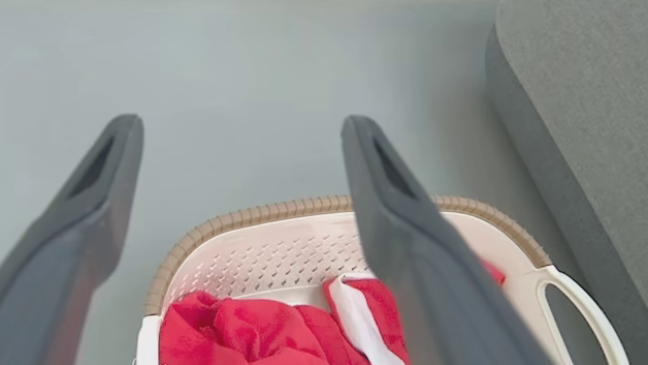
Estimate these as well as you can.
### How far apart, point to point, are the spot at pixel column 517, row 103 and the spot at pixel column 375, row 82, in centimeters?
15.1 centimeters

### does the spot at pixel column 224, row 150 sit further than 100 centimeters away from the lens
no

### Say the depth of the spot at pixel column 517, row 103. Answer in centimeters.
56.6 centimeters

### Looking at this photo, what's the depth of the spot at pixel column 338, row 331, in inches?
16.7 inches

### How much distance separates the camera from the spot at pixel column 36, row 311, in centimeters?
6.4 centimeters

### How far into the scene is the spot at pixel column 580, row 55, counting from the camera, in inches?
19.0 inches

